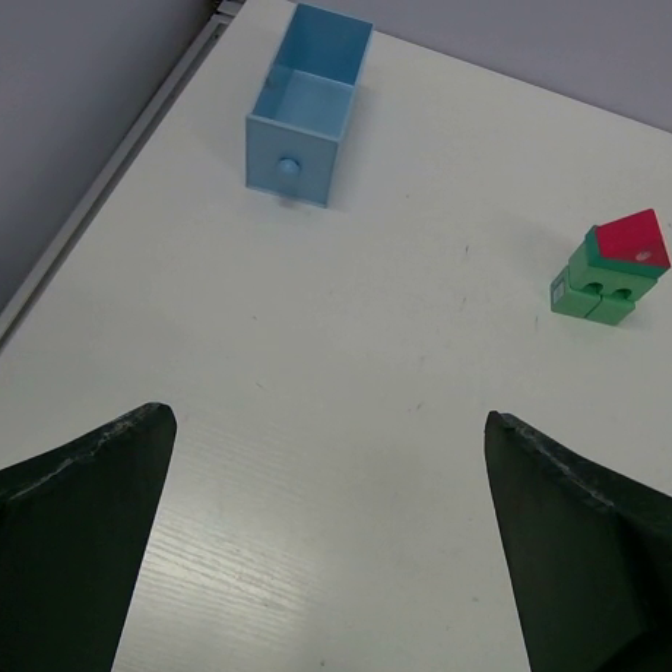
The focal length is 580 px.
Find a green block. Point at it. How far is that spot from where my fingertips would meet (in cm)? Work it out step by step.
Where the fingertips would meet: at (325, 420), depth ≈ 14.9 cm
Green block: at (569, 300), depth ≈ 47.1 cm
Forward = object depth − fingertip depth = 47.1 − 14.9 = 32.2 cm
Right of the fingertips ≈ 18.7 cm
Down from the fingertips ≈ -6.3 cm
Straight-line distance = √(forward² + right² + down²) = √(32.2² + 18.7² + (-6.3)²) = 37.8 cm
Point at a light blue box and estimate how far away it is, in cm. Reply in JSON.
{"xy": [330, 69], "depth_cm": 55.3}
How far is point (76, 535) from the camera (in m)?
0.099
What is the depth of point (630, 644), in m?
0.072
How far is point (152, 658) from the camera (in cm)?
32.6
